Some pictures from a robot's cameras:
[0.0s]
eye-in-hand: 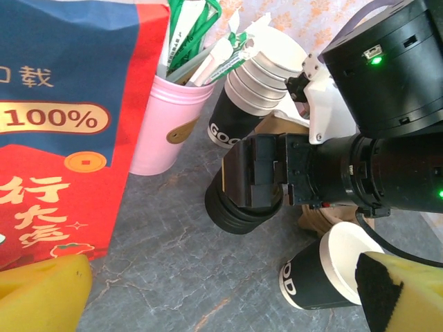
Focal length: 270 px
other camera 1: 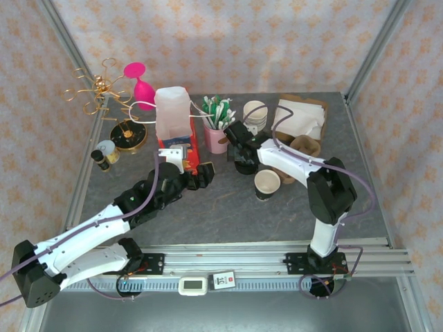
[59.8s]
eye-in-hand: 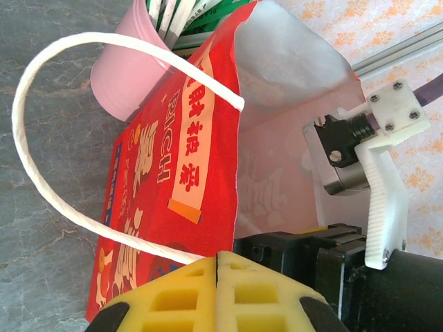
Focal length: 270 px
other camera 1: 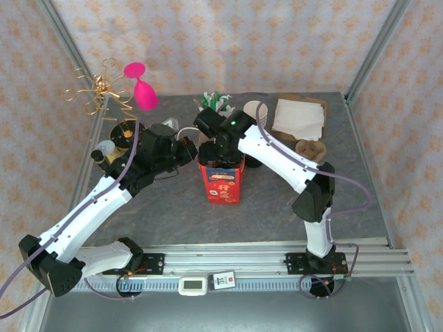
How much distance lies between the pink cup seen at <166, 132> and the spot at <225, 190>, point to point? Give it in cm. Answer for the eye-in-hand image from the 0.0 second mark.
Roughly 9.3 cm in a straight line.
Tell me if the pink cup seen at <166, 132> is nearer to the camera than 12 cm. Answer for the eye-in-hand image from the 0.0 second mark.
nope
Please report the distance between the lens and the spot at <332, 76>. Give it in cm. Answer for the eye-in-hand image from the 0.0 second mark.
The camera is 15.8 cm from the spot at <332, 76>.
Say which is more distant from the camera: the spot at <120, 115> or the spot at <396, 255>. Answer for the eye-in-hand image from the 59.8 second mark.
The spot at <120, 115> is further.
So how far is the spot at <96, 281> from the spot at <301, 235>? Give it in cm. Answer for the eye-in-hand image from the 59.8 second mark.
Close to 25.0 cm.
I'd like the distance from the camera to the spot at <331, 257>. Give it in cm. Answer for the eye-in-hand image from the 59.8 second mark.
Roughly 9.7 cm.
